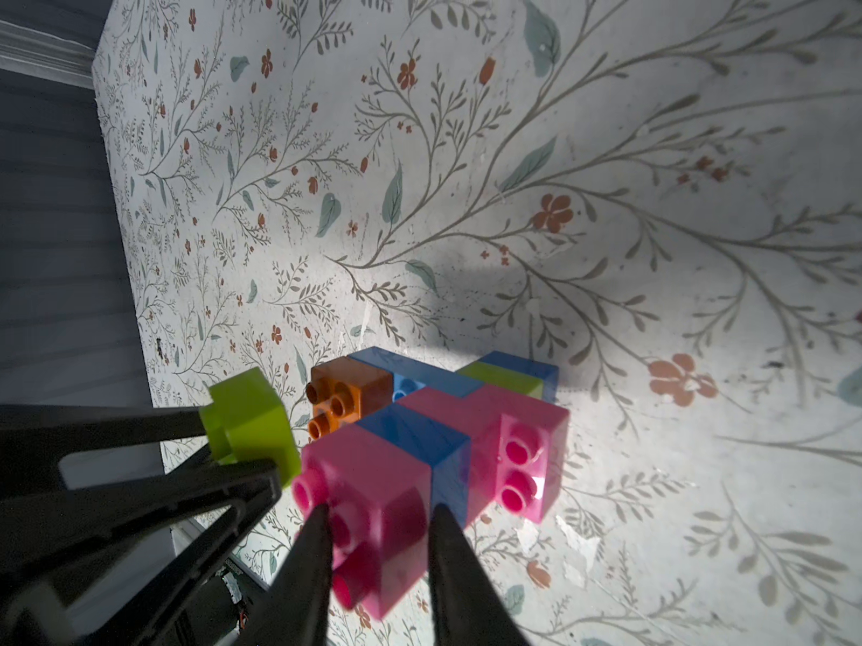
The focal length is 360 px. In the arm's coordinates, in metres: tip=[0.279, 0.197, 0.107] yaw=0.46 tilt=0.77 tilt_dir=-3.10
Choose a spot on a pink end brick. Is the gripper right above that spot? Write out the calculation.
Pink end brick: pixel (360, 474)
Going straight down, the gripper lands at: (389, 522)
Error right in the image ≈ -0.004 m
Error up in the image ≈ 0.015 m
Image right, in the arm's axes = (cos(yaw), sin(yaw)) = (cos(0.46), sin(0.46)) = (0.896, 0.444)
Image up, in the arm's axes = (-sin(yaw), cos(yaw)) = (-0.444, 0.896)
Move = error right · image right + error up · image up = -0.004 · (0.896, 0.444) + 0.015 · (-0.444, 0.896) = (-0.010, 0.012) m
New position = tip + move = (0.279, 0.197) + (-0.010, 0.012) = (0.269, 0.209) m
Distance to move = √((-0.010)² + 0.012²) = 0.016 m
Lined up (within 0.02 m)? 0.016 < 0.02, so yes
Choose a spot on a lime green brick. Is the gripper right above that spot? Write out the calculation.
Lime green brick: pixel (245, 422)
Going straight down, the gripper lands at: (389, 522)
Error right in the image ≈ -0.048 m
Error up in the image ≈ 0.015 m
Image right, in the arm's axes = (cos(yaw), sin(yaw)) = (cos(0.46), sin(0.46)) = (0.896, 0.444)
Image up, in the arm's axes = (-sin(yaw), cos(yaw)) = (-0.444, 0.896)
Move = error right · image right + error up · image up = -0.048 · (0.896, 0.444) + 0.015 · (-0.444, 0.896) = (-0.050, -0.008) m
New position = tip + move = (0.279, 0.197) + (-0.050, -0.008) = (0.229, 0.189) m
Distance to move = √((-0.050)² + (-0.008)²) = 0.051 m
Lined up (within 0.02 m)? 0.051 ≥ 0.02, so no
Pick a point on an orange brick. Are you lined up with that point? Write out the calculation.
Orange brick: pixel (349, 388)
Going straight down, the gripper lands at: (389, 522)
Error right in the image ≈ -0.048 m
Error up in the image ≈ 0.014 m
Image right, in the arm's axes = (cos(yaw), sin(yaw)) = (cos(0.46), sin(0.46)) = (0.896, 0.444)
Image up, in the arm's axes = (-sin(yaw), cos(yaw)) = (-0.444, 0.896)
Move = error right · image right + error up · image up = -0.048 · (0.896, 0.444) + 0.014 · (-0.444, 0.896) = (-0.049, -0.009) m
New position = tip + move = (0.279, 0.197) + (-0.049, -0.009) = (0.230, 0.188) m
Distance to move = √((-0.049)² + (-0.009)²) = 0.050 m
Lined up (within 0.02 m)? 0.050 ≥ 0.02, so no
